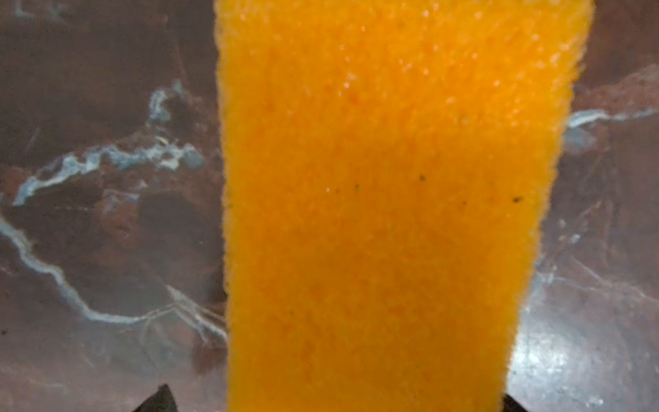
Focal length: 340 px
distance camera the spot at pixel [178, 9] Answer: 8.3cm.
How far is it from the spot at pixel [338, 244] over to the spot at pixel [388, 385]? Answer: 3.5cm.
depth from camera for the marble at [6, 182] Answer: 9.3cm.
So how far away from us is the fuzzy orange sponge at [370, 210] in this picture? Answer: 7.1cm.
